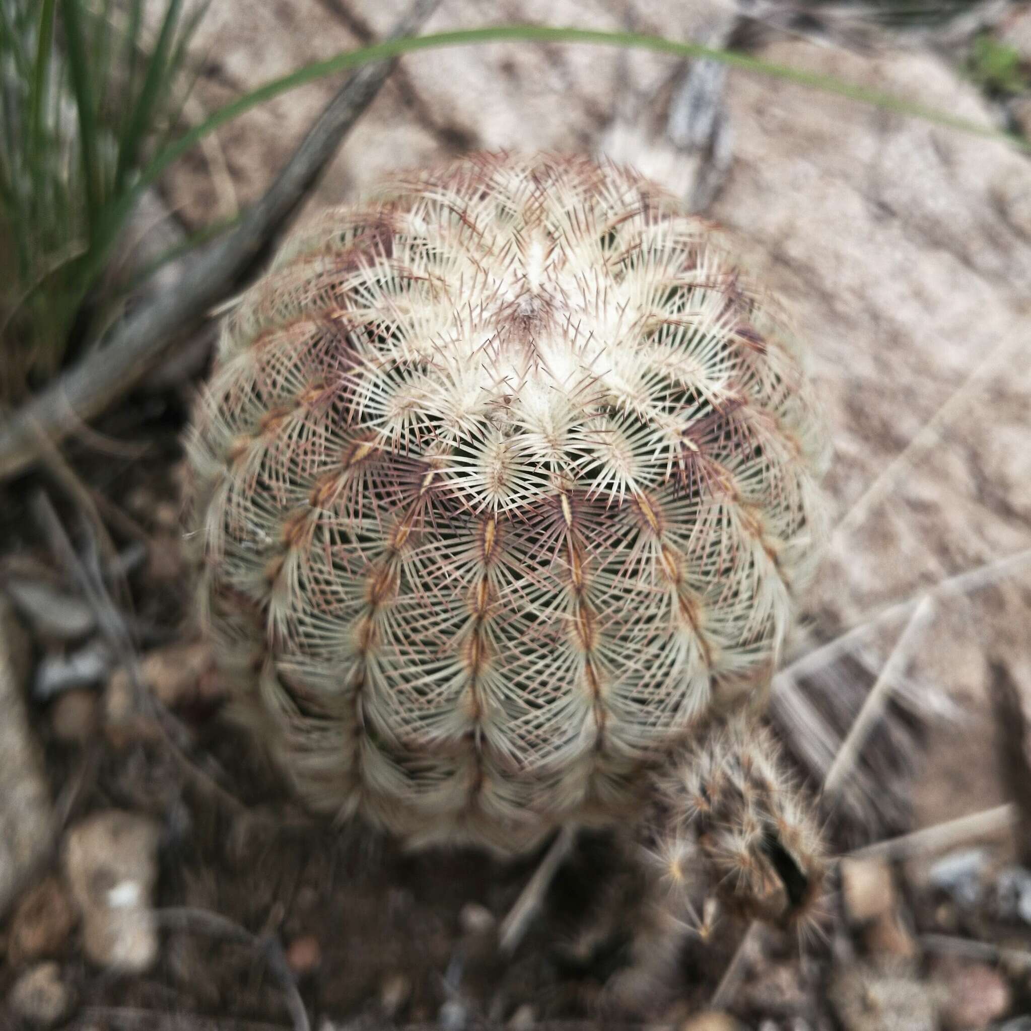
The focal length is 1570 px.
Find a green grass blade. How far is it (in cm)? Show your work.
Location: (523, 32)
Edge pixels: (162, 147), (1028, 140)
Size in pixels = √((1028 - 162)² + (147 - 140)²) = 866 px
Real size ≈ 7.5 cm
Distance from the camera = focal length · real size / size in pixels = 1570 · 7.5 / 866 = 13.6 cm
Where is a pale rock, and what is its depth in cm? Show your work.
Location: (116, 888)
Edge pixels: (105, 811), (124, 970)
Size in pixels = √((124 - 105)² + (970 - 811)²) = 160 px
Real size ≈ 1.7 cm
Distance from the camera = focal length · real size / size in pixels = 1570 · 1.7 / 160 = 16.7 cm
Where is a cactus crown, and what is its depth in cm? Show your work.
Location: (499, 495)
Edge pixels: (401, 830), (597, 165)
Size in pixels = √((597 - 401)² + (830 - 165)²) = 693 px
Real size ≈ 5.9 cm
Distance from the camera = focal length · real size / size in pixels = 1570 · 5.9 / 693 = 13.4 cm
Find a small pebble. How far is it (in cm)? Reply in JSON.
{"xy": [40, 923], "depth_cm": 16.2}
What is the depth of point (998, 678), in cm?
17.7
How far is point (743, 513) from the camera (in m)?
0.135
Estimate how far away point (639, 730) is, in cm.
13.7
